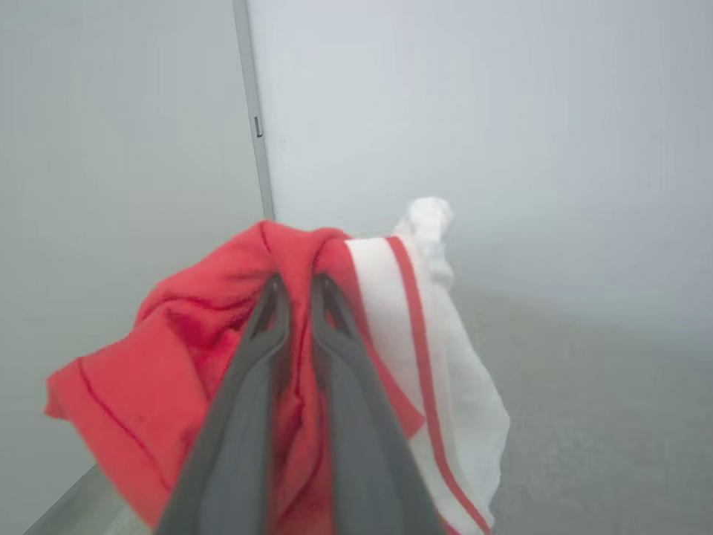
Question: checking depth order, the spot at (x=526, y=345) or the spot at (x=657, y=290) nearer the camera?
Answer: spot at (x=526, y=345)

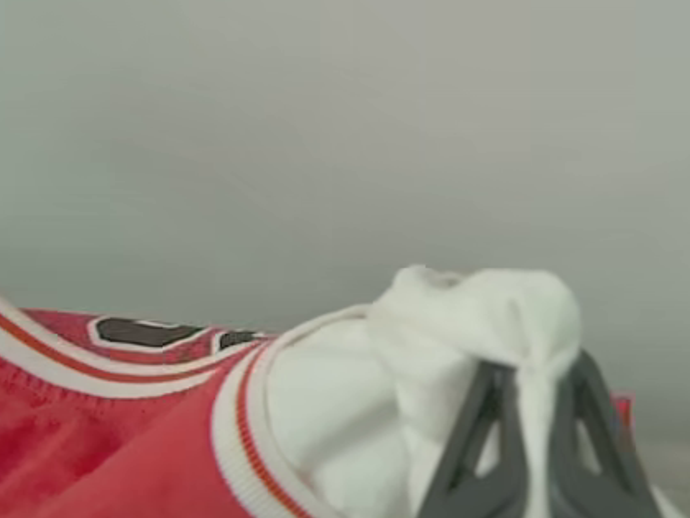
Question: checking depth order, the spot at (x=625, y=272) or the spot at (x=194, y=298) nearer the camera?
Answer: spot at (x=625, y=272)

